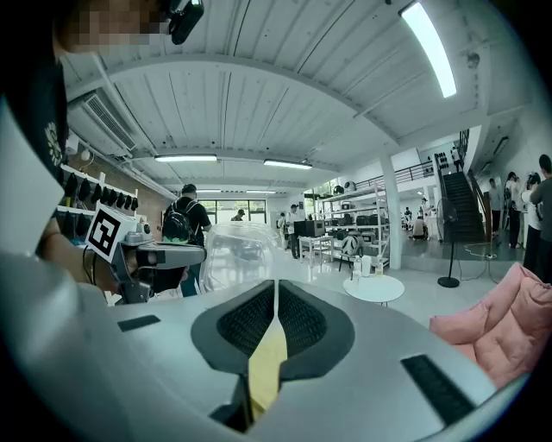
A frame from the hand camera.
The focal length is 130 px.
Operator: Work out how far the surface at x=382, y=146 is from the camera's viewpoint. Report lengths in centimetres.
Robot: About 233.2 cm from the camera.
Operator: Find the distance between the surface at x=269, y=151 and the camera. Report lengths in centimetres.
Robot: The camera is 291.1 cm from the surface at x=269, y=151.
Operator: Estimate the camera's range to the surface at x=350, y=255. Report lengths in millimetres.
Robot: About 2393 mm.
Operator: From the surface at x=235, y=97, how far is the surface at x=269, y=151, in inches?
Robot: I get 63.2 in.
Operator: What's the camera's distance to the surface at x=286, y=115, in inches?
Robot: It's about 69.7 in away.
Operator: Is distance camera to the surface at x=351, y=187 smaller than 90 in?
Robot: No
